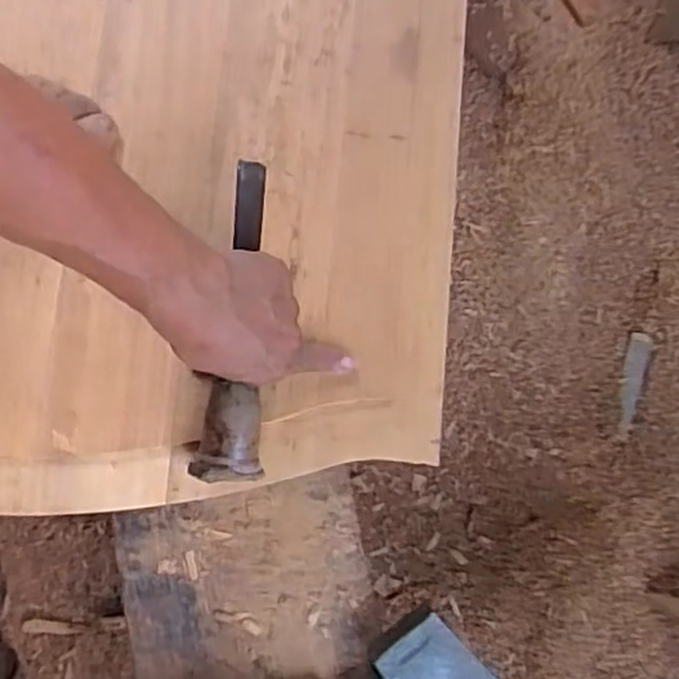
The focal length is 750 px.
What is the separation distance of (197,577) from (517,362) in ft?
1.360

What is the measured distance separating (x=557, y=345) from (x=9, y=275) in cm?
54.3

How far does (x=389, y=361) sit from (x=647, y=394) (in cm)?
37.9

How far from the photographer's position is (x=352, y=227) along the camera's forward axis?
603 mm

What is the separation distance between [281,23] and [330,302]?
25.0cm

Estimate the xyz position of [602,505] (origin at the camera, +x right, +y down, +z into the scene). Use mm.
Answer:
(291, 184, 827)

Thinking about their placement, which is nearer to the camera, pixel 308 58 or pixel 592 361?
pixel 308 58

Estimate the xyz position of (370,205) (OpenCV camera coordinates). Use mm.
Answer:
(25, -109, 606)

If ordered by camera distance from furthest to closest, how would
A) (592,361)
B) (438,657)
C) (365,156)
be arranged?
(592,361), (365,156), (438,657)

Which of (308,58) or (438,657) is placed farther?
(308,58)

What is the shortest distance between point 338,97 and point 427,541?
479mm

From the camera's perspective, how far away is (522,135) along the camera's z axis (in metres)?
0.788

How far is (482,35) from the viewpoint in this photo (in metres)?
0.798

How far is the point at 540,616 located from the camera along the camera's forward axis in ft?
2.765

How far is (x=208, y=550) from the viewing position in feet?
1.858

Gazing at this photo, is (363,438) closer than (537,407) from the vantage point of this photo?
Yes

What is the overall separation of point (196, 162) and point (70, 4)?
0.581 ft

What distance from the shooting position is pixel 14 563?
1.161 metres

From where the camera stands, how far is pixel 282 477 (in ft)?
1.877

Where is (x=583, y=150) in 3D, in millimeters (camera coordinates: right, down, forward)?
(258, -201, 792)

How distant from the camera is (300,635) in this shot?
558mm

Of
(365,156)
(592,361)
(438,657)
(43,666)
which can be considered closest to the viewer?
(438,657)

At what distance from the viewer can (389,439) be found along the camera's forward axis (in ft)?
1.879
